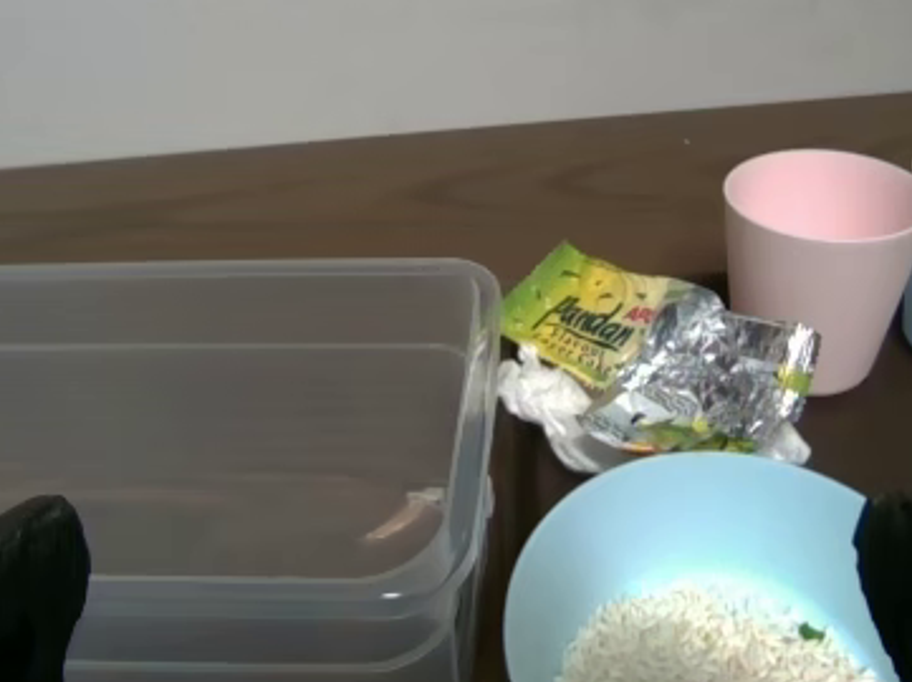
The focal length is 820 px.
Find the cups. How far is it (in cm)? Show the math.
Pixel: (824, 258)
Endpoints: (727, 231), (901, 298)
Size in pixels = √((901 - 727)² + (298 - 231)²) = 186 px
Real size ≈ 6.9 cm
Depth = focal length × real size / size in pixels = 820 × 6.9 / 186 = 30.4 cm
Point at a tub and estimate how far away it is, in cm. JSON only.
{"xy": [69, 425], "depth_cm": 32.1}
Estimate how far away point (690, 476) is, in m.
0.251
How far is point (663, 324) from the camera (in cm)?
31.7
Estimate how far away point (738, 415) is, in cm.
27.1
